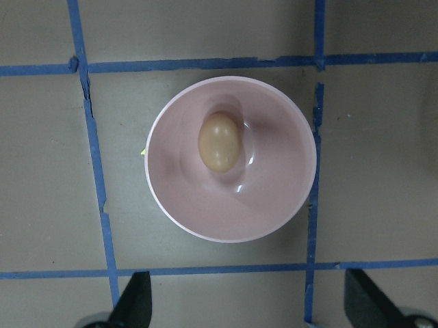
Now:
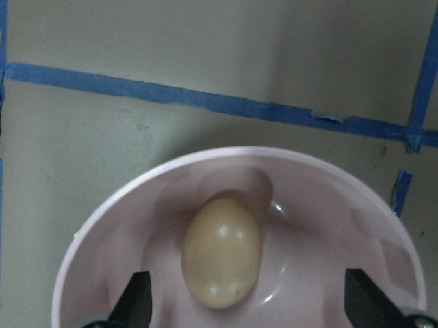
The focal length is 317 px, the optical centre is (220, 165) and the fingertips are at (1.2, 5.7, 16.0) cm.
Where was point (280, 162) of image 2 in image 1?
[238, 85]
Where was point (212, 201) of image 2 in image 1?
[209, 117]
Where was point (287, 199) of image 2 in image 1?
[250, 109]
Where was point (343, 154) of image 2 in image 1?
[279, 79]
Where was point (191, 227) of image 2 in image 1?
[201, 132]
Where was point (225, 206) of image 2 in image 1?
[216, 117]
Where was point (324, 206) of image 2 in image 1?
[267, 107]
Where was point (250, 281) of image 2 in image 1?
[236, 153]
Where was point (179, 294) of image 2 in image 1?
[202, 173]
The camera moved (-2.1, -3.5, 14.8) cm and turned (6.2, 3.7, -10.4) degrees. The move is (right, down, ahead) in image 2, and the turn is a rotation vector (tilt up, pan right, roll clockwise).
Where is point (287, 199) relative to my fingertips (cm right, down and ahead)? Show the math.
Same point in image 1: (250, 109)
Lens distortion: small
With the camera's turn undone = (250, 109) rotated by (-6.2, -3.7, 10.4) degrees = (236, 148)
Parallax in x = 236 − 287 = -51 px
Pixels from centre = 236 − 220 = 16 px
Depth = (focal length × move right − pixels from centre × move ahead) ÷ parallax = (317 × (-2.1) − 16 × 14.8) ÷ (-51) = (-665.7 − 236.8) ÷ (-51) = -902.5 ÷ (-51) = 17.7 cm
Right of the camera = (x − centre x) × depth ÷ focal length = (287 − 220) × 17.7 ÷ 317 = 3.7 cm
Down from the camera = (y − centre y) × depth ÷ focal length = (199 − 165) × 17.7 ÷ 317 = 1.9 cm
From the fingertips = (right, down, depth) − fingertips = (3.7, 1.9, 17.7) − (1.2, 5.7, 16.0) = (2.5, -3.8, 1.7) cm
If I closed now, would that point be between the fingertips? no
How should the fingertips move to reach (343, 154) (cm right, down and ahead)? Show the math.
Same point in image 1: (279, 79)
Lens distortion: small
With the camera's turn undone = (279, 79) rotated by (-6.2, -3.7, 10.4) degrees = (268, 125)
Parallax in x = 268 − 343 = -75 px
Pixels from centre = 268 − 220 = 48 px
Depth = (focal length × move right − pixels from centre × move ahead) ÷ parallax = (317 × (-2.1) − 48 × 14.8) ÷ (-75) = (-665.7 − 710.4) ÷ (-75) = -1376.1 ÷ (-75) = 18.3 cm
Right of the camera = (x − centre x) × depth ÷ focal length = (343 − 220) × 18.3 ÷ 317 = 7.1 cm
Down from the camera = (y − centre y) × depth ÷ focal length = (154 − 165) × 18.3 ÷ 317 = -0.6 cm
From the fingertips = (right, down, depth) − fingertips = (7.1, -0.6, 18.3) − (1.2, 5.7, 16.0) = (5.9, -6.3, 2.3) cm
If I closed now, would that point be between the fingertips? no
